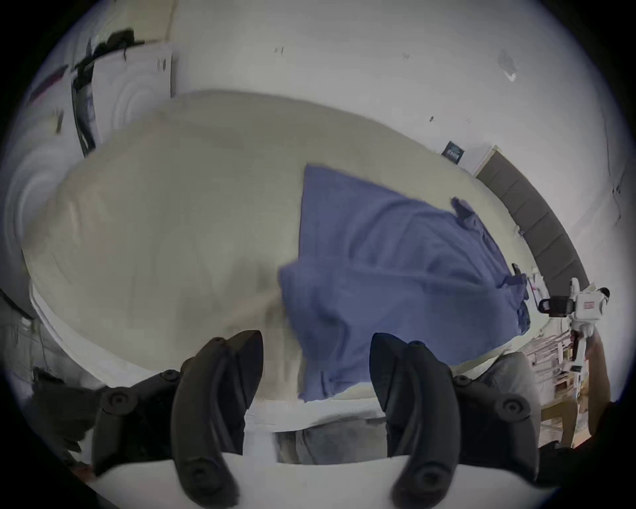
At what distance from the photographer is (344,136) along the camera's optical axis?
0.529 meters

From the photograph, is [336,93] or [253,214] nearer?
[253,214]

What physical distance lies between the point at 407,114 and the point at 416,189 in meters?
0.838

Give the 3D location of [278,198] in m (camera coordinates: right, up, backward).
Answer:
(-0.063, 0.089, -0.282)

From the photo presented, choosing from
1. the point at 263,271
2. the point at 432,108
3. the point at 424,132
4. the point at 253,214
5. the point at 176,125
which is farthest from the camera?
the point at 424,132

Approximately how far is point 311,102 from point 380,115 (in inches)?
16.27

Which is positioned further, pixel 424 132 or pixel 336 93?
pixel 424 132

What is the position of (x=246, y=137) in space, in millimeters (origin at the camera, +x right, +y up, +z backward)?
(-172, 283, -373)

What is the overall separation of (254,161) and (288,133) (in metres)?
0.191

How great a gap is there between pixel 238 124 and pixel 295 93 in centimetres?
66.0

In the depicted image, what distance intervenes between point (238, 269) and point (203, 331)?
3.24 inches

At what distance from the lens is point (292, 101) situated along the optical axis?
0.782 metres

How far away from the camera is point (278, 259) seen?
227mm

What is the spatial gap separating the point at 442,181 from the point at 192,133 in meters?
0.848

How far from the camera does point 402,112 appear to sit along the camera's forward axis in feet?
2.784

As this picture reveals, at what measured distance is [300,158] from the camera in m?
0.366

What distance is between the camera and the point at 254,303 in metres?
0.192

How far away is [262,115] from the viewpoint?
490 mm

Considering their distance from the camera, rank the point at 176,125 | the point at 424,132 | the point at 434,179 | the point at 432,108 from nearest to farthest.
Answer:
the point at 176,125, the point at 434,179, the point at 432,108, the point at 424,132

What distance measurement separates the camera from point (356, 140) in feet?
1.754

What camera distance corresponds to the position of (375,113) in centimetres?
87.3

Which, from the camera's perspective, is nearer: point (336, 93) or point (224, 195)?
point (224, 195)

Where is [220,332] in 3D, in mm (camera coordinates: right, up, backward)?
(-101, -80, -168)
